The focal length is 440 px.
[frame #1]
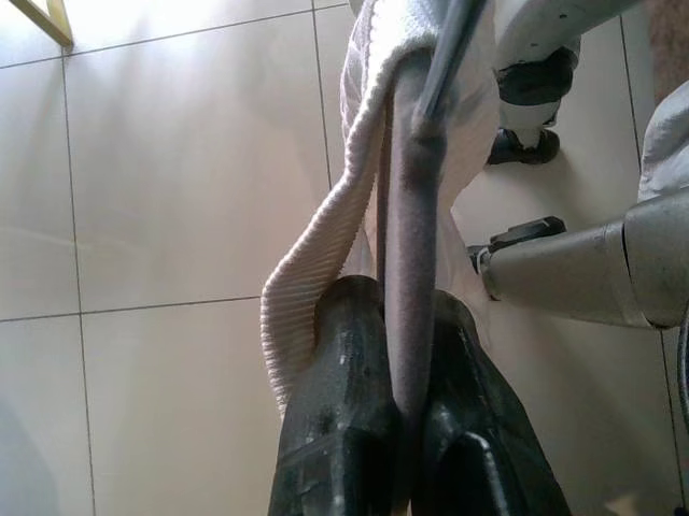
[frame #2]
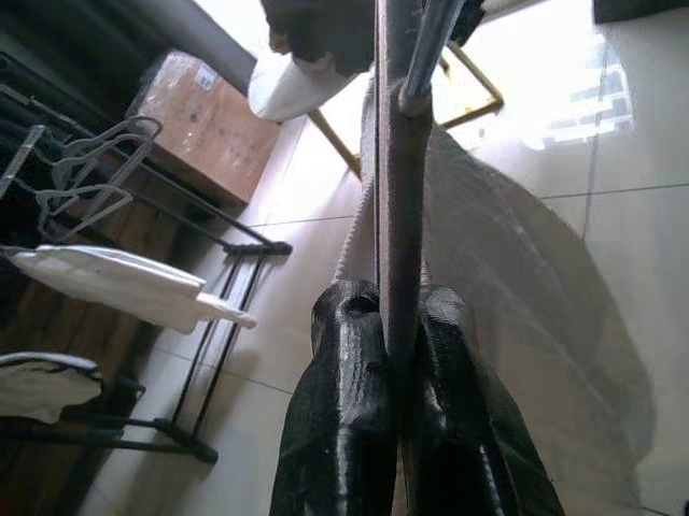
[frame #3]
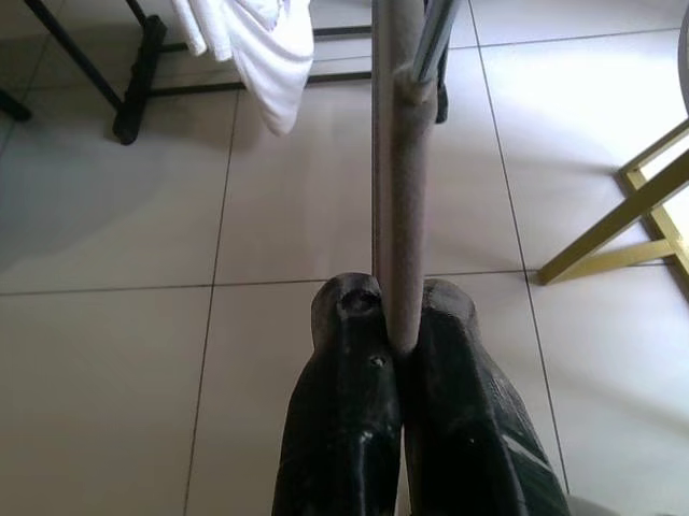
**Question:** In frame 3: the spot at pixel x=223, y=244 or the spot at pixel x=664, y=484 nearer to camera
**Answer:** The spot at pixel x=664, y=484

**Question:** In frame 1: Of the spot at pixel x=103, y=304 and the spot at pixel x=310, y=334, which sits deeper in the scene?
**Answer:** The spot at pixel x=103, y=304

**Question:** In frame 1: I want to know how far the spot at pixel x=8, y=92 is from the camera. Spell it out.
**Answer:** Ninety-four centimetres

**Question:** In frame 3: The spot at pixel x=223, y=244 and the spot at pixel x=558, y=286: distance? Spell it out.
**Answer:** Fifty-eight centimetres

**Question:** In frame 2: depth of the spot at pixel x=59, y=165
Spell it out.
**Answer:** Ninety-nine centimetres

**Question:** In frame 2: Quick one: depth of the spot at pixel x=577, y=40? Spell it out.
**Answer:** One hundred nine centimetres

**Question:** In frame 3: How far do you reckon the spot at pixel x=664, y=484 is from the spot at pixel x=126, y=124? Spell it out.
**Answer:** One hundred ten centimetres

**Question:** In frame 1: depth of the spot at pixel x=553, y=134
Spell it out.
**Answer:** Seventy-five centimetres

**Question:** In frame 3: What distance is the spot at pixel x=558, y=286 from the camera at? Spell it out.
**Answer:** Seventy centimetres

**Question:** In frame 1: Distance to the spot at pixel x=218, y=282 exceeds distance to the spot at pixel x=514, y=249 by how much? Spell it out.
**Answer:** Forty-three centimetres

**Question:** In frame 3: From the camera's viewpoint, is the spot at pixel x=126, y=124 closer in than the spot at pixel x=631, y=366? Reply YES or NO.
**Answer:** NO

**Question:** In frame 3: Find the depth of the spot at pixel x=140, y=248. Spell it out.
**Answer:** Eighty-two centimetres

